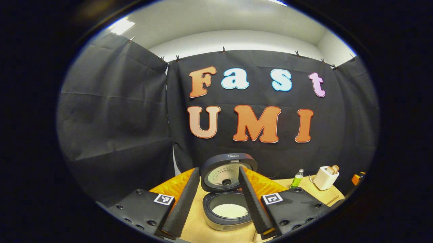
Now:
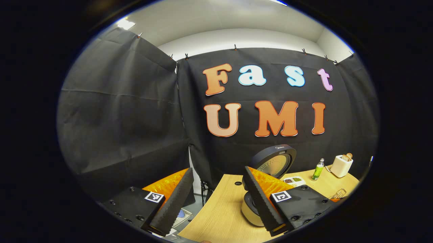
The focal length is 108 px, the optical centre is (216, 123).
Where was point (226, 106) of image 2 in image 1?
[207, 108]
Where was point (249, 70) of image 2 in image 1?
[233, 73]
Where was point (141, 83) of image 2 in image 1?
[129, 86]
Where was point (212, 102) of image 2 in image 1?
[195, 104]
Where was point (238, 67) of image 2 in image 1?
[222, 70]
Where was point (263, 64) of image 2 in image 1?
[249, 67]
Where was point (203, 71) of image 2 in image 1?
[190, 74]
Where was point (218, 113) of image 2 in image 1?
[199, 115]
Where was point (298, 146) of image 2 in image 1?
[278, 153]
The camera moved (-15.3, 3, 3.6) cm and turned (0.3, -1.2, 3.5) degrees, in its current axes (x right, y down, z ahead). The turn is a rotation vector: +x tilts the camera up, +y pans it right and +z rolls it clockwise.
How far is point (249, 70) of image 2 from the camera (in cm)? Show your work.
In image 1: (233, 73)
Lens distortion: too large to triangulate
Depth by eye ≈ 83.7 cm
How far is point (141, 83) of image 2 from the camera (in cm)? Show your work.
In image 1: (129, 86)
Lens distortion: too large to triangulate
Depth by eye ≈ 56.8 cm
